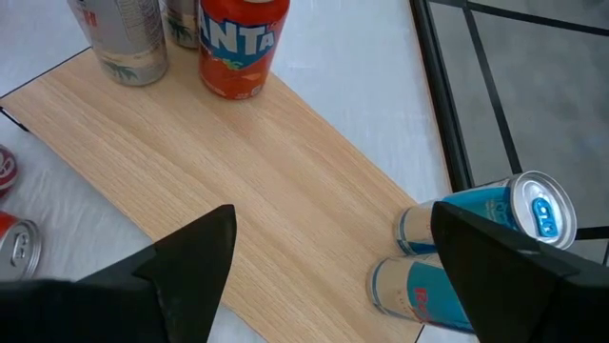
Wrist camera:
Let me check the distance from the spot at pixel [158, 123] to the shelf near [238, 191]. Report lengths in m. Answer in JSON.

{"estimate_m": 0.10}

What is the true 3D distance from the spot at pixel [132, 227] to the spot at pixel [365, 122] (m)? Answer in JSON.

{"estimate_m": 0.29}

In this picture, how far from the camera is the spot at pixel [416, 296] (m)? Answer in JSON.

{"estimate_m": 0.22}

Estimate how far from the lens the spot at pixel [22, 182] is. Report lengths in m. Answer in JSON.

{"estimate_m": 0.28}

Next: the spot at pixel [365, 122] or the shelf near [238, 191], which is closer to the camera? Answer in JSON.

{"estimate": "shelf near [238, 191]"}

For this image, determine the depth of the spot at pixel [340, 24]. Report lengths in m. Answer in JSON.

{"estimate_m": 0.44}

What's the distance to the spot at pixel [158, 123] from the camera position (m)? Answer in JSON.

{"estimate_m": 0.28}

